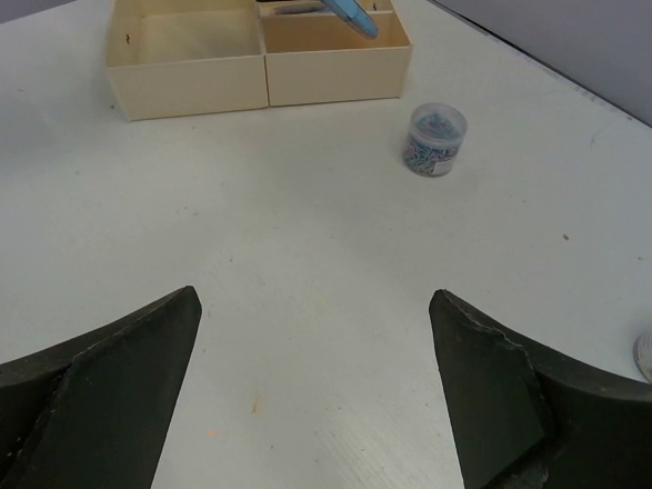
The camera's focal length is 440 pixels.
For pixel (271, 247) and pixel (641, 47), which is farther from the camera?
pixel (641, 47)
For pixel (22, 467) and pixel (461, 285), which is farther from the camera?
pixel (461, 285)
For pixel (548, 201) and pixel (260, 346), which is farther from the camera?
pixel (548, 201)
